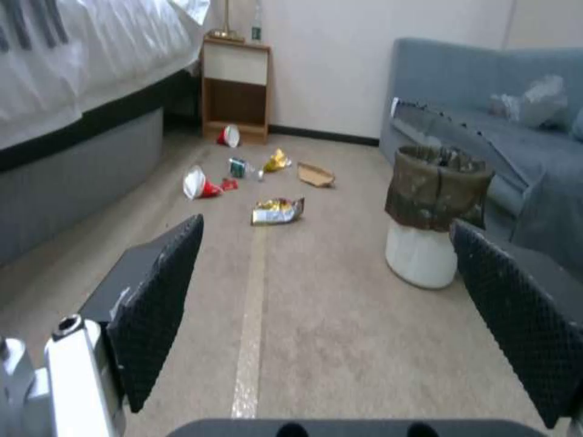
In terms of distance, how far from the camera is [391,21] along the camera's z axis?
185.6cm

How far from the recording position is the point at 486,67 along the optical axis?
1.805 m

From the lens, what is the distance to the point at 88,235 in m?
0.795

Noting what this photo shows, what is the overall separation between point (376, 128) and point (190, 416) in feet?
6.338

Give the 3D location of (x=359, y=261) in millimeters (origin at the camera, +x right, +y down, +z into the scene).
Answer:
(200, 90, 882)

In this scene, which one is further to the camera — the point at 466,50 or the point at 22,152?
the point at 466,50

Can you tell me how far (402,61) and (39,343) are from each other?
1937 mm

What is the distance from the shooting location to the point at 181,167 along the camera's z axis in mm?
1326

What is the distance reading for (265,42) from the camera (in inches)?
73.75

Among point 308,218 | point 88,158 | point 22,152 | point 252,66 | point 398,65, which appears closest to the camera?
point 22,152

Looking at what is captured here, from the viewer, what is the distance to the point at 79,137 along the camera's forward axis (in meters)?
0.790

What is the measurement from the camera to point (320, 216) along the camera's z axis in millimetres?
1098

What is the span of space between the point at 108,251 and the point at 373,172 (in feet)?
4.239

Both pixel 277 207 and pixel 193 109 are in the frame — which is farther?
pixel 193 109

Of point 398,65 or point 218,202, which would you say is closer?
point 218,202

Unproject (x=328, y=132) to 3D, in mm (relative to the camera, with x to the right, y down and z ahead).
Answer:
(261, -464, 2078)

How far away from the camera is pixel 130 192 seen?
1053 mm

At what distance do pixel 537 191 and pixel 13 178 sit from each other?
1.197 m

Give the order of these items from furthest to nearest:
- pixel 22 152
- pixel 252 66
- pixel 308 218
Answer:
1. pixel 252 66
2. pixel 308 218
3. pixel 22 152

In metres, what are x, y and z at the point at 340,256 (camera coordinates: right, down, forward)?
(0.149, 0.079, 0.894)

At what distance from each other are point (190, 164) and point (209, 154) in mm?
167

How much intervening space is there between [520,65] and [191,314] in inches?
75.01

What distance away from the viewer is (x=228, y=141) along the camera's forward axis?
1.671 metres
